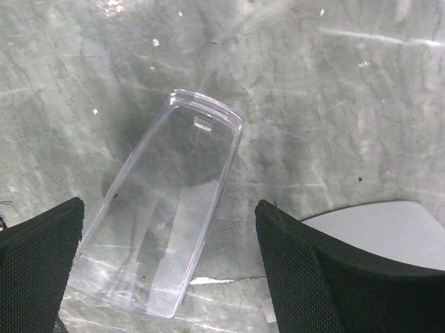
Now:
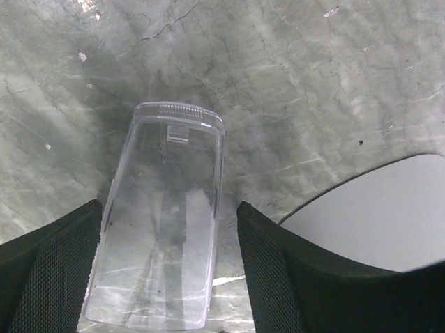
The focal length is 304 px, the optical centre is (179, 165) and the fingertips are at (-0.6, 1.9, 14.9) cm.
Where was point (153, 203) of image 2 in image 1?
[169, 187]
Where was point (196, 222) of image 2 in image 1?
[200, 214]
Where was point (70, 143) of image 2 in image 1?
[116, 113]
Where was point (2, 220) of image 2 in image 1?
[24, 169]
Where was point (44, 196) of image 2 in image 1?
[73, 156]
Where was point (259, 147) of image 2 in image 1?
[276, 161]
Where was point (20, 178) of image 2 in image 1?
[58, 134]
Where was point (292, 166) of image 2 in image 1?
[298, 186]
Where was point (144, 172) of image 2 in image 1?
[171, 157]
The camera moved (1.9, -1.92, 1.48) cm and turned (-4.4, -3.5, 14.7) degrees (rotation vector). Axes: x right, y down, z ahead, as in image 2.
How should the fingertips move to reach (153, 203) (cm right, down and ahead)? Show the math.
Match in image 1: (169, 187)
Lens distortion: small
Corrected for the turn = (169, 187) rotated by (4.4, 3.5, -14.7) degrees = (190, 163)
Disparity in y = 163 - 203 = -40 px
Pixels from centre = 163 - 165 = -2 px
Depth = (focal length * move down - pixels from centre * move ahead) / disparity = (304 * (-1.92) - (-2) * 1.48) / (-40) = (-583.68 - (-2.96)) / (-40) = -580.72 / (-40) = 14.5 cm
Right of the camera = (x - centre x) * depth / focal length = (153 - 179) * 14.5 / 304 = -1.2 cm
Down from the camera = (y - centre y) * depth / focal length = (203 - 165) * 14.5 / 304 = 1.8 cm
Offset = (right, down, depth) - fingertips = (-1.2, 1.8, 14.5) - (-0.6, 1.9, 14.9) = (-0.6, -0.1, -0.4) cm
Between the fingers? yes
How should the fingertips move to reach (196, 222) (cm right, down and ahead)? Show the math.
Match in image 1: (200, 214)
Lens distortion: small
Corrected for the turn = (200, 214) rotated by (4.4, 3.5, -14.7) degrees = (227, 182)
Disparity in y = 182 - 222 = -40 px
Pixels from centre = 182 - 165 = 17 px
Depth = (focal length * move down - pixels from centre * move ahead) / disparity = (304 * (-1.92) - 17 * 1.48) / (-40) = (-583.68 - 25.16) / (-40) = -608.84 / (-40) = 15.2 cm
Right of the camera = (x - centre x) * depth / focal length = (196 - 179) * 15.2 / 304 = 0.8 cm
Down from the camera = (y - centre y) * depth / focal length = (222 - 165) * 15.2 / 304 = 2.9 cm
Offset = (right, down, depth) - fingertips = (0.8, 2.9, 15.2) - (-0.6, 1.9, 14.9) = (1.4, 1.0, 0.3) cm
Between the fingers? yes
